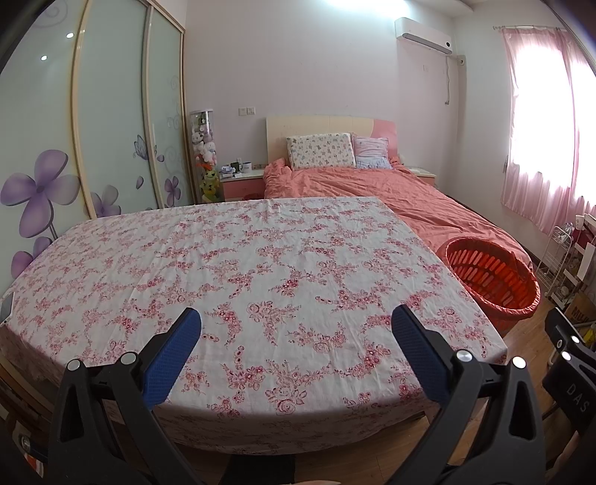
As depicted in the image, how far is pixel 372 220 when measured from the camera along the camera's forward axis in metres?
0.539

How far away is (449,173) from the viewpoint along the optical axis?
273.8 cm

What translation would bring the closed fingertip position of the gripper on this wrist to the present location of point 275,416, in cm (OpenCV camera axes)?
(-2.0, 13.1, 4.3)

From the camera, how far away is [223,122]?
213.1 centimetres

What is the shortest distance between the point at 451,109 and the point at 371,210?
3122 mm

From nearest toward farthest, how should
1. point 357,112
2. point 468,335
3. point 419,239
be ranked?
point 468,335, point 419,239, point 357,112

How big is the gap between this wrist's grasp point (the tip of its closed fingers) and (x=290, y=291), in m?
0.202

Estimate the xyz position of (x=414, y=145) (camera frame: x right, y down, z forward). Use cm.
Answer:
(151.6, -126.1, 249.9)

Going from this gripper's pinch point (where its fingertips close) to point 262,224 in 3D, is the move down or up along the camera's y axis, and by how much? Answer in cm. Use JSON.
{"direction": "up", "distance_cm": 7.8}

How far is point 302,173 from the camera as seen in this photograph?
6.518 ft

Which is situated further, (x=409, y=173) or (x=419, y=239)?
(x=409, y=173)

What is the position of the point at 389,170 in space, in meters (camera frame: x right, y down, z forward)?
(0.952, -0.756, 2.161)

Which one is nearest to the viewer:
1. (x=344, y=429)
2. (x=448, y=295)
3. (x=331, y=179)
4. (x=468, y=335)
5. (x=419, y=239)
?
(x=344, y=429)

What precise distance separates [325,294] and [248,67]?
252.8 centimetres

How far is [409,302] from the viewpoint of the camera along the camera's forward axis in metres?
0.298

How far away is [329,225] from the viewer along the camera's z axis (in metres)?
0.516

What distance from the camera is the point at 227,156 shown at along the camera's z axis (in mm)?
2318

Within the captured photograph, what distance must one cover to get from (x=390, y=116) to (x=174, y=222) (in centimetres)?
269.0

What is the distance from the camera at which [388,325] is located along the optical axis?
0.873 ft

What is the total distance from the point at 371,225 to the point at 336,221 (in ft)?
0.276

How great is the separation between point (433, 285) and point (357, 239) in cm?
18.3

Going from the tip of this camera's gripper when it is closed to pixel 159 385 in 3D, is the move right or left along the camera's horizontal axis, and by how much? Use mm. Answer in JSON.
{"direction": "left", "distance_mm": 53}

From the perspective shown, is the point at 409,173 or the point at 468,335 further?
the point at 409,173

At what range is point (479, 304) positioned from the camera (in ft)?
0.948

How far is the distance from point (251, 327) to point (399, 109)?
2.936 metres

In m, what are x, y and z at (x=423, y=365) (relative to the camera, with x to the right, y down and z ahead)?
(0.053, 0.051, 0.075)

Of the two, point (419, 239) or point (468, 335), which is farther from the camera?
point (419, 239)
